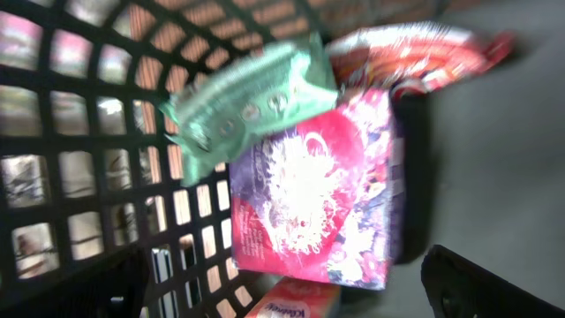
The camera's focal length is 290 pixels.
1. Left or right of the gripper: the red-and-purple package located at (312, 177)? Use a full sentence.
For alignment with the red-and-purple package located at (312, 177), the direction of travel is right.
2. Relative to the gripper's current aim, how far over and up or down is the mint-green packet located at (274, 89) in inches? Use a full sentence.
Lining the jaws up with the mint-green packet requires a translation of 0.2 in left and 1.2 in up.
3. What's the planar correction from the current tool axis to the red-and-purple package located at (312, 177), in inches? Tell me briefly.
Shift 0.8 in right and 0.9 in down.
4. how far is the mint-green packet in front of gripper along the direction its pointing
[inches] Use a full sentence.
The forward distance from the fingertips along the tool axis to the mint-green packet is 4.4 in.
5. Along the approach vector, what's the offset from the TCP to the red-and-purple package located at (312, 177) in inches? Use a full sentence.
In the pointing direction, the distance still to close between the jaws and the red-and-purple package located at (312, 177) is 3.7 in.
